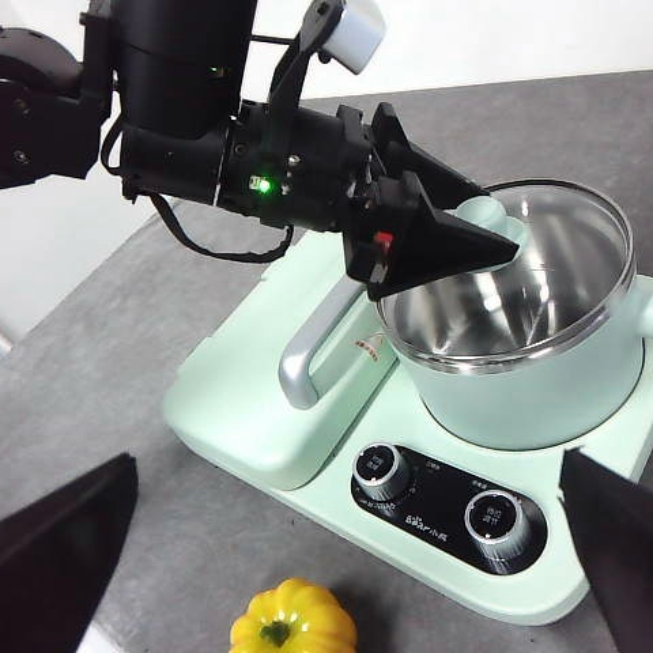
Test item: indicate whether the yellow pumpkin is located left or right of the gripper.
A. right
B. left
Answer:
B. left
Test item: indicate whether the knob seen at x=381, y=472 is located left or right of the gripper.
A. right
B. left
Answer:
A. right
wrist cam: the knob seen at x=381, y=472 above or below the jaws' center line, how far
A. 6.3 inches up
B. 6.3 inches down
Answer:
B. 6.3 inches down
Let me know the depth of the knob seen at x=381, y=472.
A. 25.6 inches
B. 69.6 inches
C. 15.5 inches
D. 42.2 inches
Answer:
C. 15.5 inches
